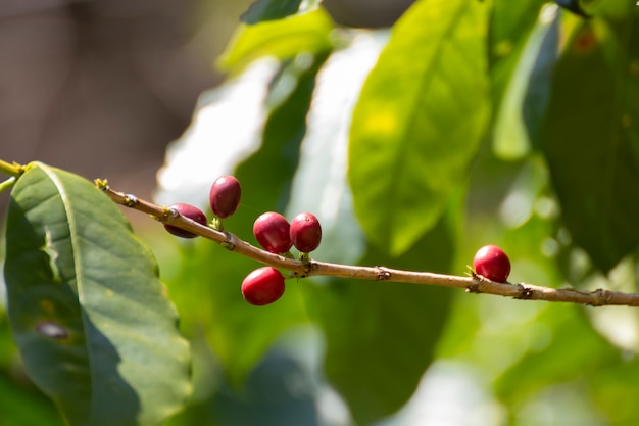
> From this photo, how wide is the red coffee cherry at pixel <262, 286>? No need to be exact.
Approx. 1 cm.
> Estimate depth: the blurred green leaf at pixel <528, 90>. No need to be exact.
Approx. 65 cm.
